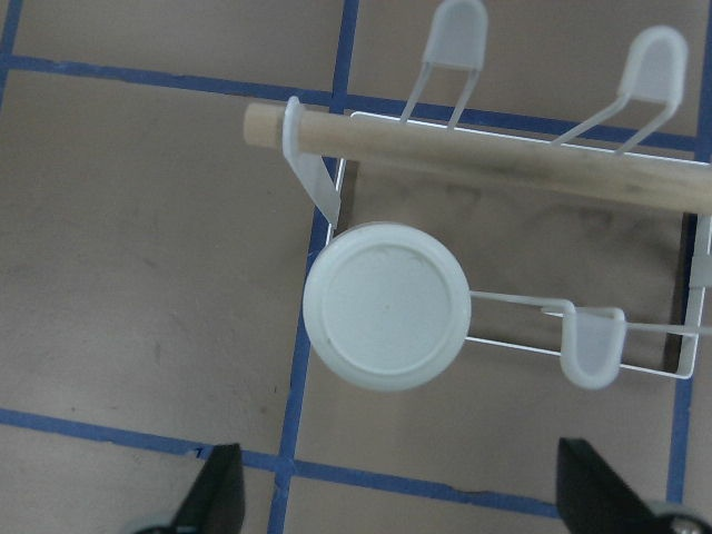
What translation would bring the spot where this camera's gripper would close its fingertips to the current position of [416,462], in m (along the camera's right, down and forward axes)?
(0.025, 0.064, 0.163)

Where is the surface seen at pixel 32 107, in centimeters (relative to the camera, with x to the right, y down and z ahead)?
(-22.5, -11.1, 35.6)

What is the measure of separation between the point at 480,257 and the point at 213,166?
0.609 ft

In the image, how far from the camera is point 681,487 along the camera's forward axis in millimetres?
313

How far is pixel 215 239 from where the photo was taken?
0.342 m

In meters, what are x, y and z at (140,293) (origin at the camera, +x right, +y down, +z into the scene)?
(-0.144, 0.017, 0.342)

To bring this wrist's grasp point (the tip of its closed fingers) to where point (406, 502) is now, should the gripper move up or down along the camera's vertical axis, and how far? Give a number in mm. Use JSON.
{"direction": "down", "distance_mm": 89}

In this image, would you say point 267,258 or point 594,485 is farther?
point 267,258

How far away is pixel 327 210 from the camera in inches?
11.39

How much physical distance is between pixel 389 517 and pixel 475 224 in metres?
0.192

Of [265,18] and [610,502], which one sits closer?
[610,502]

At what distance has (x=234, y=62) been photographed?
351 mm

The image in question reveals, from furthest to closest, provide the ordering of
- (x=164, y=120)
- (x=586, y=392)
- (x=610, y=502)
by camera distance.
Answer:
(x=164, y=120), (x=586, y=392), (x=610, y=502)

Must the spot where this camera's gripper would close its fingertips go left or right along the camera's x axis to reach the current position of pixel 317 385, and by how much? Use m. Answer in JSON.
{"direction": "left", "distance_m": 0.038}

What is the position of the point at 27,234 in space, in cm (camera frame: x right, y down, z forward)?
(-22.4, -2.2, 35.0)

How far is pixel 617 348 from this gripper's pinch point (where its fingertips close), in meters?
0.082

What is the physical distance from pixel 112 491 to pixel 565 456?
304mm

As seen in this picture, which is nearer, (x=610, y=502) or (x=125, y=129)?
(x=610, y=502)

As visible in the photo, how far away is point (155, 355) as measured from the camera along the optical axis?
0.338m

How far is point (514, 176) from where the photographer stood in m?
0.163

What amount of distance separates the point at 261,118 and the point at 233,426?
0.754 ft

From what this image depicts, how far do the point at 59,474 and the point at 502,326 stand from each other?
0.302 meters

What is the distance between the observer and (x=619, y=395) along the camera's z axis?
1.048 ft

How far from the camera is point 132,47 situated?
355 millimetres

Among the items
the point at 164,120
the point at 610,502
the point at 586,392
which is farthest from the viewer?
the point at 164,120

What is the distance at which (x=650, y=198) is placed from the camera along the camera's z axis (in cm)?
15.6

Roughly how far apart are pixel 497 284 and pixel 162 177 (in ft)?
0.759
